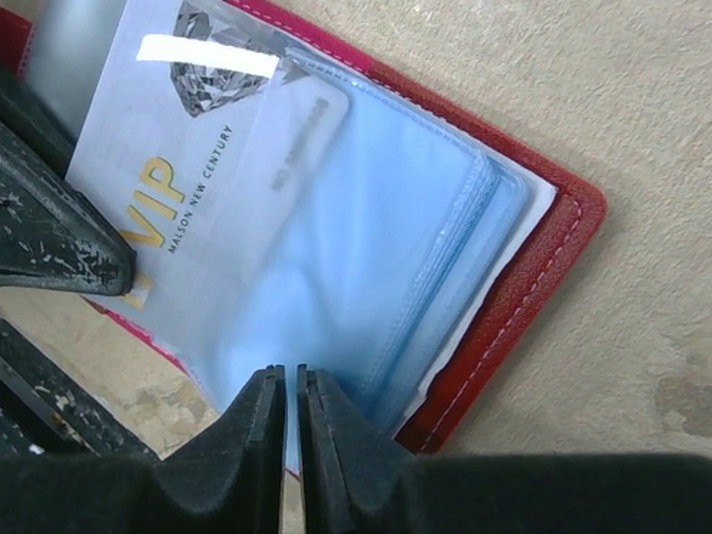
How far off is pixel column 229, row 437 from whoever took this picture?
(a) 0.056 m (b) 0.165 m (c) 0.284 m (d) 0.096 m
d
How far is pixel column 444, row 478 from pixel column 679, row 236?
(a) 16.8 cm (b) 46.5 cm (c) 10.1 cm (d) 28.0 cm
c
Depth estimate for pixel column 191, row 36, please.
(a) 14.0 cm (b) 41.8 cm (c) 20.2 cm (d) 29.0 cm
a
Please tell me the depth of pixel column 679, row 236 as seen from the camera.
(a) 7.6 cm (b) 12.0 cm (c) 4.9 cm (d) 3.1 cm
b
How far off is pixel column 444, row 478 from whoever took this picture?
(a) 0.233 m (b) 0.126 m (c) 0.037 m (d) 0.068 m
c
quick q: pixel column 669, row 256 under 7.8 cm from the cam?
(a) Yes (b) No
b
